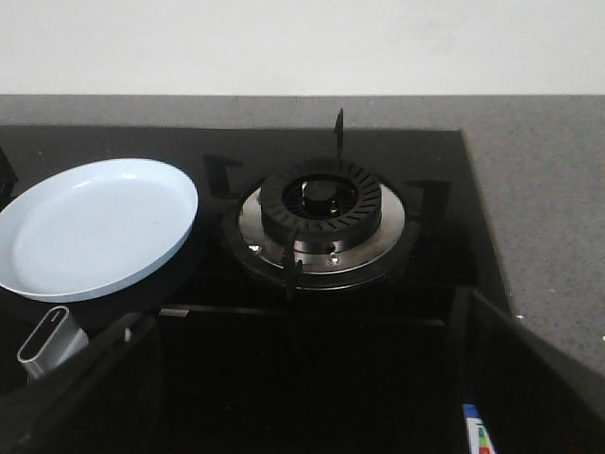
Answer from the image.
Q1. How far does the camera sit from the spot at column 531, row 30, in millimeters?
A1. 568 mm, roughly.

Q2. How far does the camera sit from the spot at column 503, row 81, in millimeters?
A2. 613 mm, roughly.

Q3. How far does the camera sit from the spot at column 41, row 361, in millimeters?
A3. 292 mm, roughly.

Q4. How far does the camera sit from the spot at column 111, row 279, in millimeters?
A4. 380 mm, roughly.

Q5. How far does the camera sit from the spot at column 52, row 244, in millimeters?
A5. 419 mm, roughly.

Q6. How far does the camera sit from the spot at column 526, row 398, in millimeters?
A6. 87 mm, roughly.

